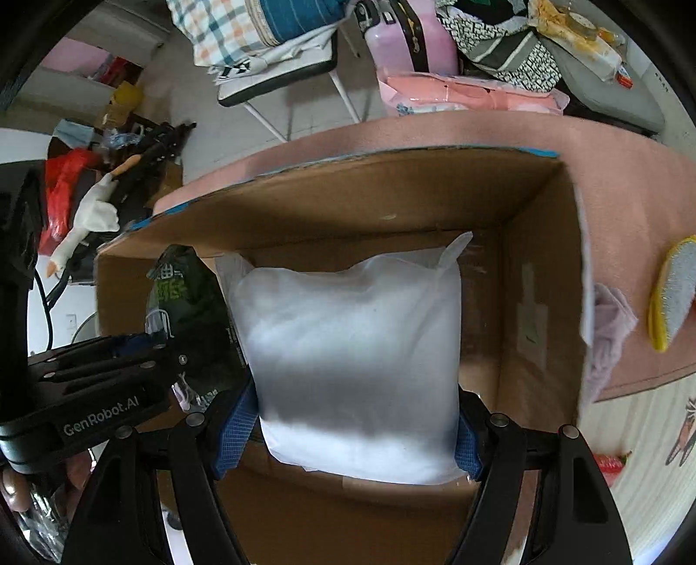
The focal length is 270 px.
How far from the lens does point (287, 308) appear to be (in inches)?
3.58

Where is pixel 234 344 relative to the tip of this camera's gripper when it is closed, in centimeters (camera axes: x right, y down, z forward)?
(-6.8, -0.7, 2.2)

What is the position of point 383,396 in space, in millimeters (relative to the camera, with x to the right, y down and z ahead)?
(12, 33, 82)

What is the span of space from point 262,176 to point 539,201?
0.12m

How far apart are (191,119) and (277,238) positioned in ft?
6.11

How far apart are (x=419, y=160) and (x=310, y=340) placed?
0.235 feet

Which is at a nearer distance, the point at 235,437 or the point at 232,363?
the point at 235,437

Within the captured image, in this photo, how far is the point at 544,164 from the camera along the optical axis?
0.07 metres

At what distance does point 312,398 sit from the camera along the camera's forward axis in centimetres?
8.7

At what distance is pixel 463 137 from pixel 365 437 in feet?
0.68

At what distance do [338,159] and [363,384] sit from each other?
7.7 cm

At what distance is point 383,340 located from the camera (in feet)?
0.27

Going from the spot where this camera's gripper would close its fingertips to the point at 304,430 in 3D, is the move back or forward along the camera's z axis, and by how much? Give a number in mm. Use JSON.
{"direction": "back", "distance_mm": 42}

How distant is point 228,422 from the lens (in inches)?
2.77

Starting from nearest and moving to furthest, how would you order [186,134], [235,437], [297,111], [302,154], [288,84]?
1. [235,437]
2. [302,154]
3. [288,84]
4. [297,111]
5. [186,134]

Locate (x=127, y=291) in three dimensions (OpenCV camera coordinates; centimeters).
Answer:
(-21.8, -0.3, 20.4)

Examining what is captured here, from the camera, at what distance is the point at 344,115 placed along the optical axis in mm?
942

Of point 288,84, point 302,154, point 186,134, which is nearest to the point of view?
point 302,154

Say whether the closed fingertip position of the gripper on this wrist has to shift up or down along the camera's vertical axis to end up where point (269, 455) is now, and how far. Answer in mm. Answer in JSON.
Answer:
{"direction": "down", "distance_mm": 125}

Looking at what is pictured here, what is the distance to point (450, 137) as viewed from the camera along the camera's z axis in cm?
16.9

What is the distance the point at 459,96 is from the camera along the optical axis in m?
0.49

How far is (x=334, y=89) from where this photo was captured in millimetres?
953

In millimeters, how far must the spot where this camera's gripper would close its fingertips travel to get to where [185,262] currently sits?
105

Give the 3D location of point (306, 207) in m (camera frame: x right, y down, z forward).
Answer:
(-0.019, -0.043, 0.127)

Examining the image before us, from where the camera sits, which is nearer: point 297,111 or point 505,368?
point 505,368

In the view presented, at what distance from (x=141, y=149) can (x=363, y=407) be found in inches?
70.38

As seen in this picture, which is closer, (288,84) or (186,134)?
(288,84)
